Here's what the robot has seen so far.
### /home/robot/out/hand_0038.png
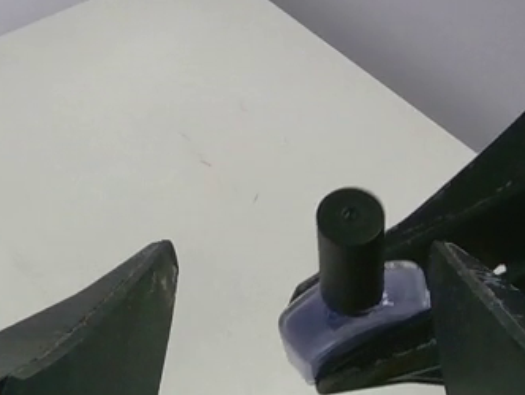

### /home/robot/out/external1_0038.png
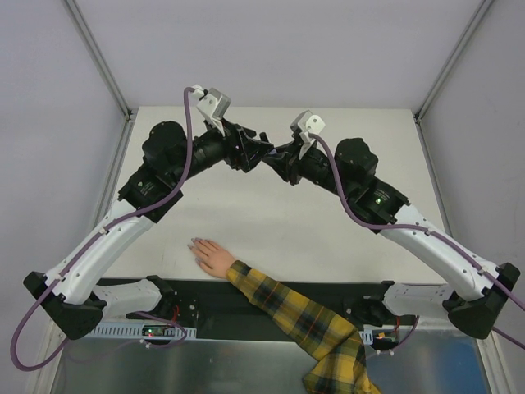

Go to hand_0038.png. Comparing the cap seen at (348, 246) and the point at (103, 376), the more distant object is the cap seen at (348, 246).
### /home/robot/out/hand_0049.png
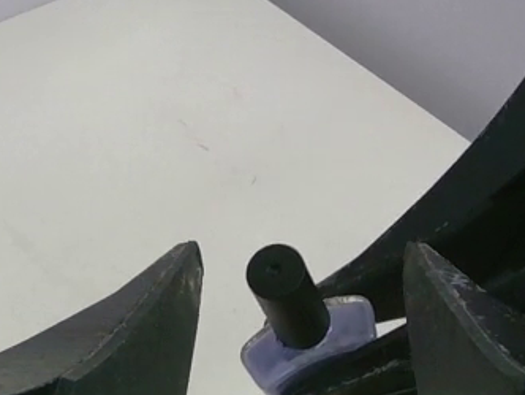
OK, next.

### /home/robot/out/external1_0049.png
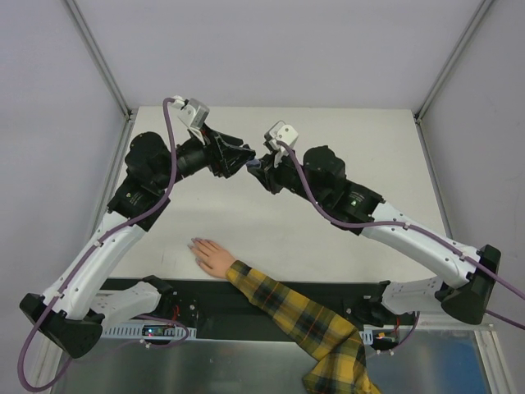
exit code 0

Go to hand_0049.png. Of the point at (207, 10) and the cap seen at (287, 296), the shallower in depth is the cap seen at (287, 296).
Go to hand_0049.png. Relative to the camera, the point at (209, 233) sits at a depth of 0.628 m.
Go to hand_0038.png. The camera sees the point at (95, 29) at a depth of 0.774 m.
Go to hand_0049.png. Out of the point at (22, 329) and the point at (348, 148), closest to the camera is the point at (22, 329).
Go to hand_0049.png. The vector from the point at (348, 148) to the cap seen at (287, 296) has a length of 0.609 m.
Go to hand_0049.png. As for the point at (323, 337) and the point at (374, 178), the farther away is the point at (374, 178).
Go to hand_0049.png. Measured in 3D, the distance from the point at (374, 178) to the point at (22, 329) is 0.405 m.
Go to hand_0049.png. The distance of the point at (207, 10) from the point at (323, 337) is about 0.733 m.
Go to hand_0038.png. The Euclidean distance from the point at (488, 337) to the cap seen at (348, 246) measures 0.036 m.
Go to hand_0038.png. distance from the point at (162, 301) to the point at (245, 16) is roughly 0.761 m
